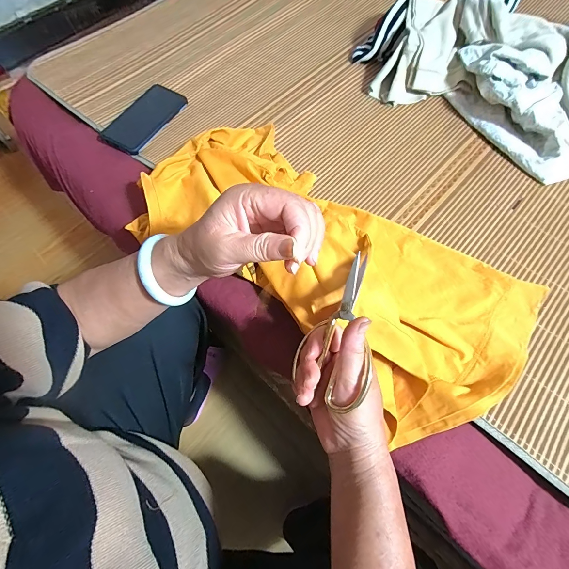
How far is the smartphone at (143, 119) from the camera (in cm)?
54.7
